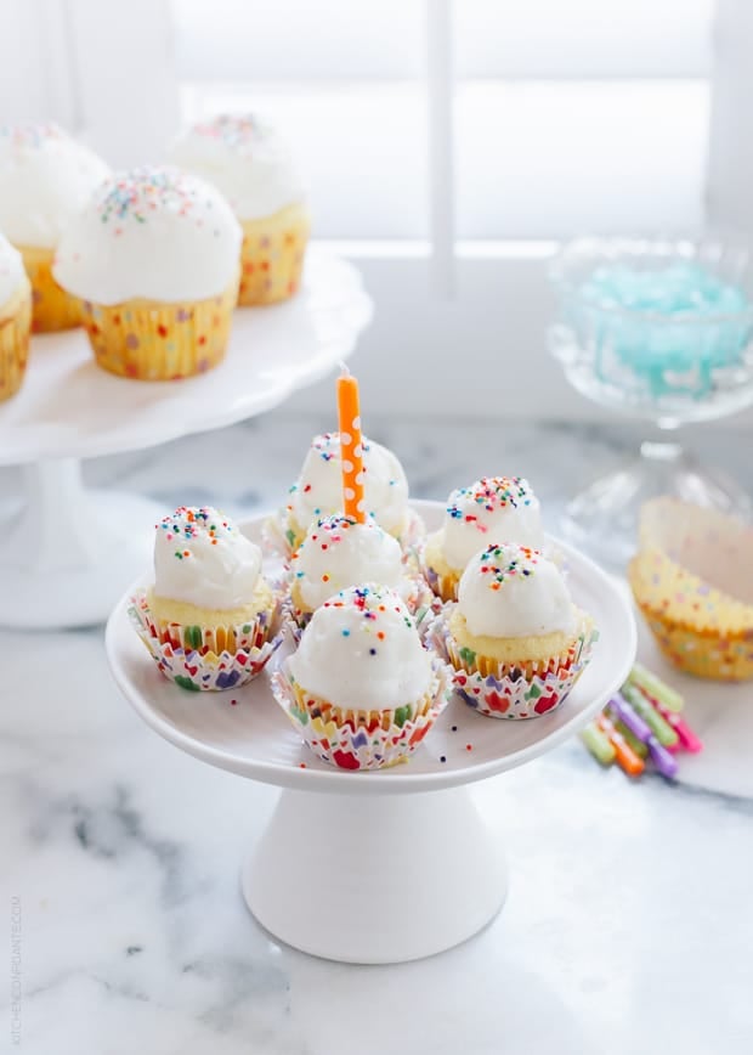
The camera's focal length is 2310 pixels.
Query: Please report the distance between the lens and the white pedestal cake stand at (379, 819). Reply in plain English.
Result: I'd say 77.7 centimetres.
Query: Which is farther out, pixel (236, 720) or the cupcake at (154, 272)? Reply in plain English.
Result: I think the cupcake at (154, 272).
Query: please estimate depth for the orange birthday candle at (351, 446)
Reply in plain English.
Result: Somewhere near 75.2 centimetres.
Query: Need depth of the polka dot cupcake liner at (360, 726) from the camera. Reply in plain English.
Result: That's 72.5 centimetres.
Query: How far into the scene is pixel (639, 773), counting from the camera? Reply in plain English.
Result: 88.7 centimetres from the camera.
Query: Tell me the distance from the viewpoint to pixel (191, 675). Reply in plain English.
Result: Its depth is about 76.6 centimetres.
Query: Estimate the true distance between the polka dot cupcake liner at (360, 726) and the white pedestal cake stand at (379, 819). Reply in plain English.
Result: Just about 6.4 centimetres.
Query: Estimate how far the cupcake at (154, 272) lies from the orange birthday candle at (351, 446) in the physical scene. Reply in plain English.
Result: Around 20.0 centimetres, point to point.
